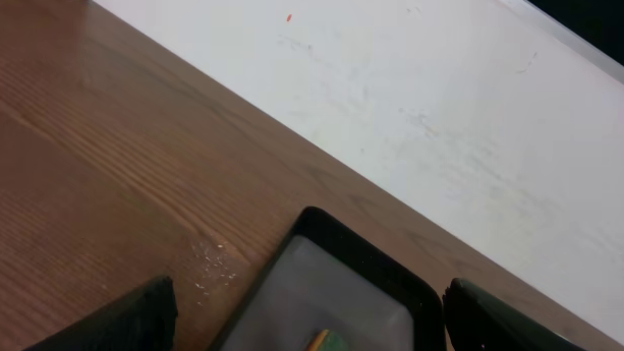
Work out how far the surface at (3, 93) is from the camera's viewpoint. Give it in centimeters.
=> Around 31.9 cm
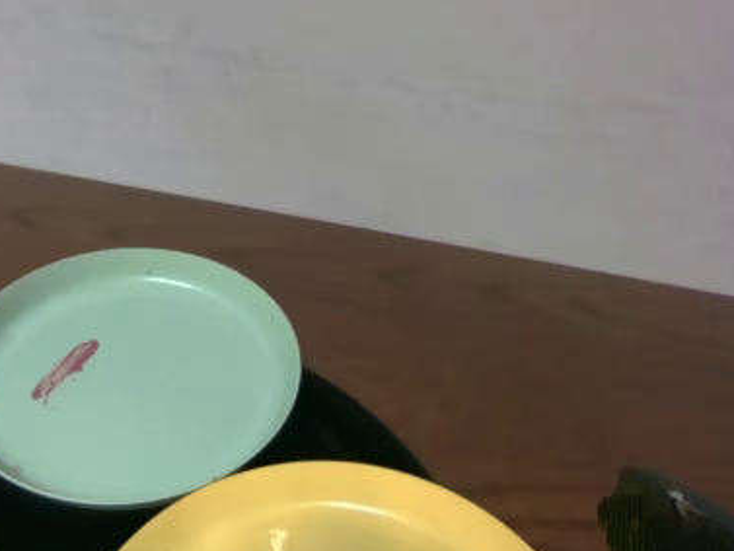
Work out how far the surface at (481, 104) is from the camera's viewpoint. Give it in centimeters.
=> Around 57.1 cm
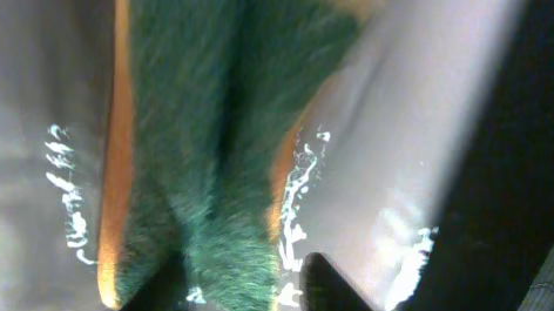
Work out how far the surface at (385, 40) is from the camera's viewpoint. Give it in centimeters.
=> Around 10.8 cm
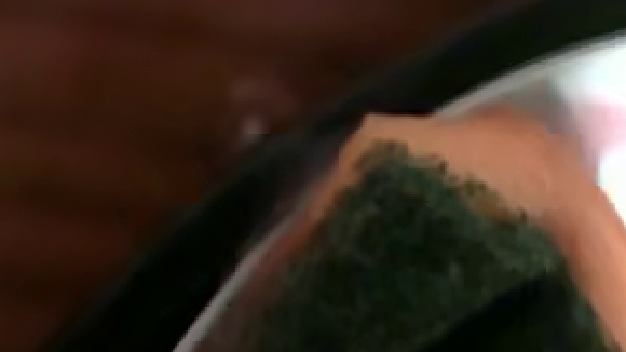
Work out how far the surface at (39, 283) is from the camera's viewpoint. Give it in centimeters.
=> Around 9.8 cm
